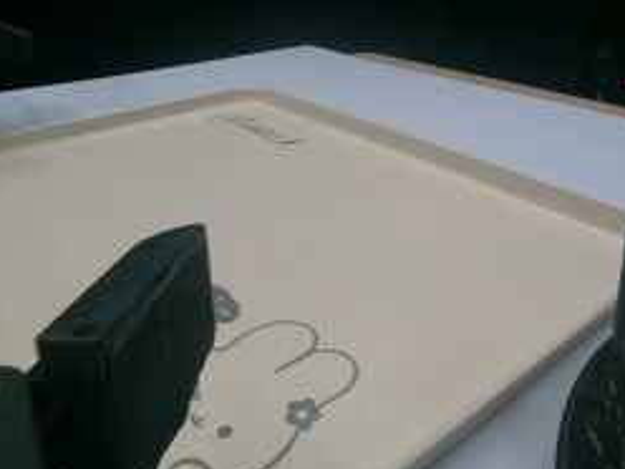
**Question:** closer one? point (240,114) / the tray at pixel (84,208)
**Answer:** the tray at pixel (84,208)

**Question:** In three-dimensional space, how far apart are point (449,3) and the tray at pixel (84,208) in cm?
**Answer:** Estimated: 141.8 centimeters.

**Question:** From this vantage point, how far off is point (102,119) in cm?
**Answer:** Close to 43.2 centimeters.

**Question:** Point (147,445) and point (578,382): distance in cm?
**Answer:** Around 12.3 centimeters, point to point.

**Question:** If I'm looking through this camera, how far away is point (268,76) in cm?
**Answer:** Depth: 57.8 centimeters.

